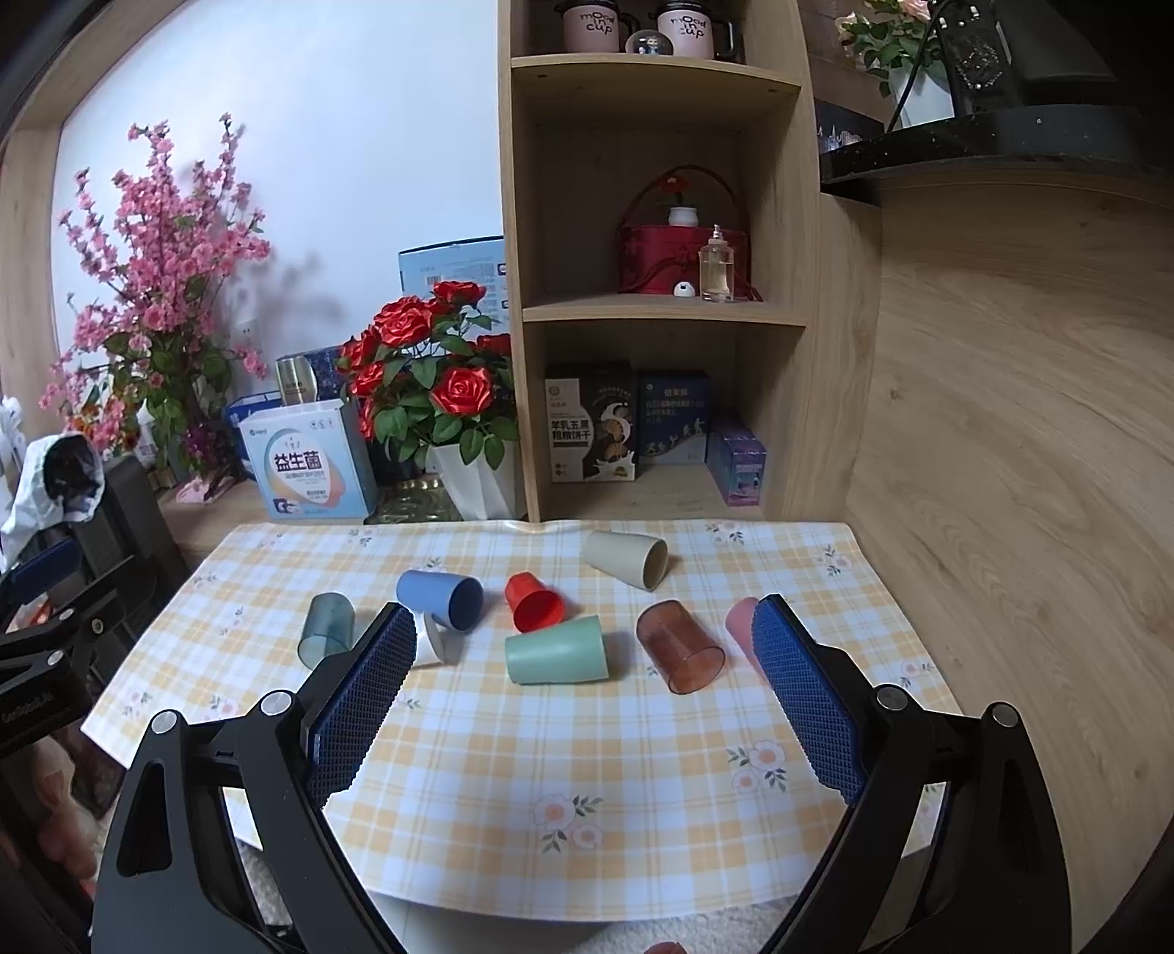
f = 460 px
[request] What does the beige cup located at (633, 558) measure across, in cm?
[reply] 6.4cm
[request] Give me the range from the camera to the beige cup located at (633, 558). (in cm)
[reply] 58.8cm
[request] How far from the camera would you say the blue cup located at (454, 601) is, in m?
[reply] 0.537m
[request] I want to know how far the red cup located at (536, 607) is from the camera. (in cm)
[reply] 54.5cm
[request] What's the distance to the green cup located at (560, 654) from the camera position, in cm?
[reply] 45.0cm
